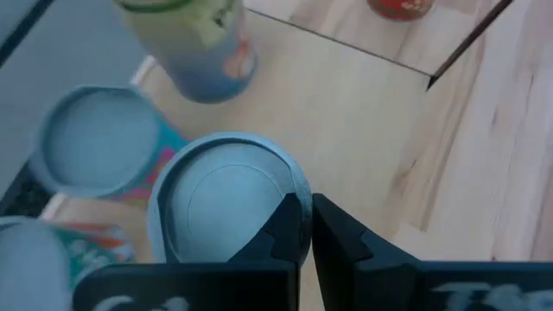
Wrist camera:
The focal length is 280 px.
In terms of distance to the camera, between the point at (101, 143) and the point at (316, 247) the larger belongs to the point at (101, 143).
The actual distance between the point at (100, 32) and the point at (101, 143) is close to 134 centimeters.
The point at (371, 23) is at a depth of 27 centimeters.
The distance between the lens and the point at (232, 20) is 15 centimeters.
